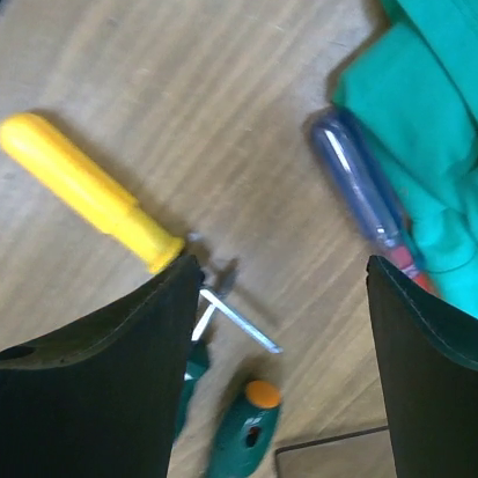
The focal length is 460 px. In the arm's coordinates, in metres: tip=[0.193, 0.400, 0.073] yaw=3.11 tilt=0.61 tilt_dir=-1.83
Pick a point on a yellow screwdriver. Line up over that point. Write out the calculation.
Yellow screwdriver: at (28, 138)
Spot straight below the gripper: (266, 215)
Gap right in the picture ≈ -0.088 m
Gap up in the picture ≈ 0.039 m
Picture right, in the arm's axes = (cos(yaw), sin(yaw)) = (cos(3.11), sin(3.11)) = (-1.000, 0.032)
Picture up, in the arm's axes = (-sin(yaw), cos(yaw)) = (-0.032, -1.000)
Move = gap right * picture right + gap up * picture up = -0.088 * (-1.000, 0.032) + 0.039 * (-0.032, -1.000) = (0.087, -0.042) m
New position = tip + move = (0.193, 0.400) + (0.087, -0.042) = (0.280, 0.358) m
Distance to move = sqrt(0.087^2 + (-0.042)^2) = 0.097 m
Lined up already (within 0.02 m)? 0.097 >= 0.02, so no
